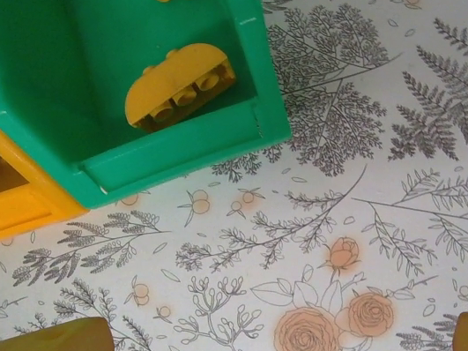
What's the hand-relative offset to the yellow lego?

Shift 5.3 centimeters left, 5.0 centimeters up and 12.3 centimeters forward.

